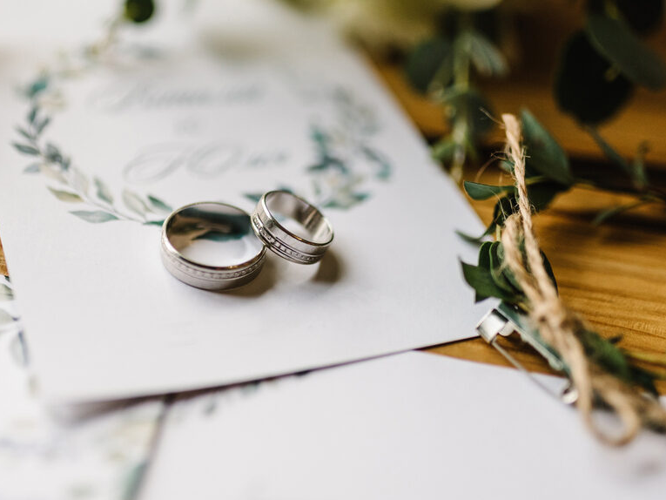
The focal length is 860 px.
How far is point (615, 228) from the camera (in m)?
0.196
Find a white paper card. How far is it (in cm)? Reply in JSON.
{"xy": [187, 150], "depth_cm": 20.3}
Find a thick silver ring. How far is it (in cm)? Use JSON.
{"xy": [211, 246], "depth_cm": 17.9}
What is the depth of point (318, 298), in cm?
17.1
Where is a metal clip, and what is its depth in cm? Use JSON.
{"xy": [530, 336], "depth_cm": 16.1}
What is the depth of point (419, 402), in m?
0.158
